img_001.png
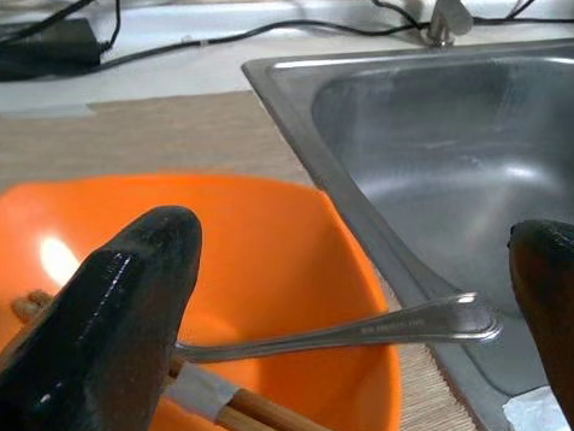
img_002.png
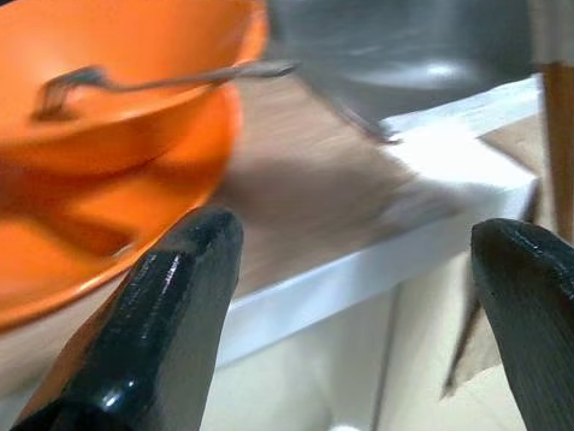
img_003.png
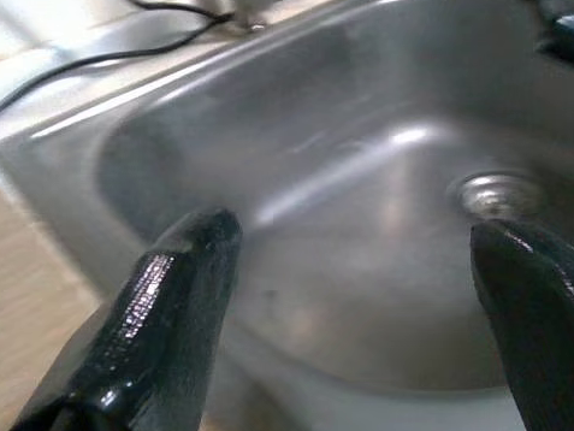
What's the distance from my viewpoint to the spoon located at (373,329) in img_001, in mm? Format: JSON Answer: {"value_mm": 189}
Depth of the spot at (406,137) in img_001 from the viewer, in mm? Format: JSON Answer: {"value_mm": 603}
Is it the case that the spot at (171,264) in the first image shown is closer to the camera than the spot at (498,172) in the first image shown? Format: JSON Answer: {"value": true}
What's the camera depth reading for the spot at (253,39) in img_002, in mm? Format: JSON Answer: {"value_mm": 260}
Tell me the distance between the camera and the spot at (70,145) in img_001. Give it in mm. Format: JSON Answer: {"value_mm": 375}
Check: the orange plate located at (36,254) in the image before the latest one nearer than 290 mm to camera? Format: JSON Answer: {"value": true}
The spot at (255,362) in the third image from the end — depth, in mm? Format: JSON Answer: {"value_mm": 233}
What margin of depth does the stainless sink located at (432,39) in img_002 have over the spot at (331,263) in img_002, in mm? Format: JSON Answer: {"value_mm": 531}
